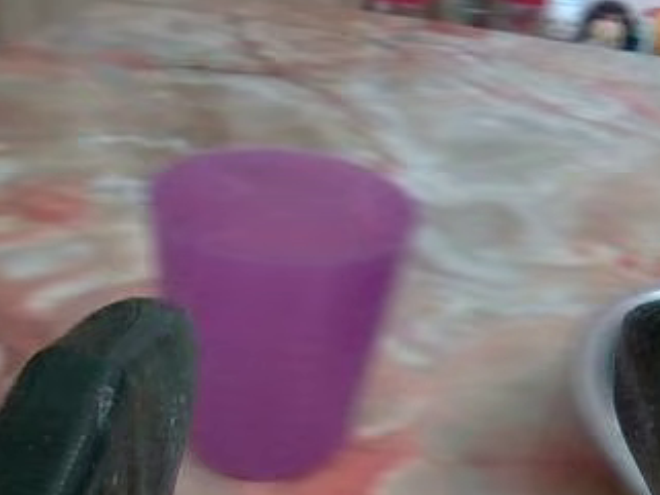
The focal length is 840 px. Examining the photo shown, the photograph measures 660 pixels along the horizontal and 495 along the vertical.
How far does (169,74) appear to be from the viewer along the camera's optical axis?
25.10 inches

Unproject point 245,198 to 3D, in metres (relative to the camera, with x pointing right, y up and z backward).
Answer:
(-0.025, 0.014, -0.246)

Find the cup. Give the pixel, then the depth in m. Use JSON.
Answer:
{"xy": [278, 302], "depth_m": 0.211}

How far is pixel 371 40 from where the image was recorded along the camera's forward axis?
2.685ft

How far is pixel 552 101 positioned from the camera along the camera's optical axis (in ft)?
2.29

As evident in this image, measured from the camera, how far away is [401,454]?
26.9cm

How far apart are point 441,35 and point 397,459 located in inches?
26.77

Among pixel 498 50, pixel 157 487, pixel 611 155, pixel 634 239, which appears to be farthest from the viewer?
pixel 498 50

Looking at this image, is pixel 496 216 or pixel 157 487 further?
pixel 496 216

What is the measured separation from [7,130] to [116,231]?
0.498 feet

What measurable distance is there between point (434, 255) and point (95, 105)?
271 mm

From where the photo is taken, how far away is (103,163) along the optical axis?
465 millimetres

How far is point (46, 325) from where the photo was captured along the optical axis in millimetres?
313

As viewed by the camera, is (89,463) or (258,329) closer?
(89,463)

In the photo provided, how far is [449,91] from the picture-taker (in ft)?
2.25

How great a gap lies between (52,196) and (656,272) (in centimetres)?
30.5

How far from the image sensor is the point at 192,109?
1.855 feet

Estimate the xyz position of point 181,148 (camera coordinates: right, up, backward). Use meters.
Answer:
(-0.088, 0.058, -0.499)
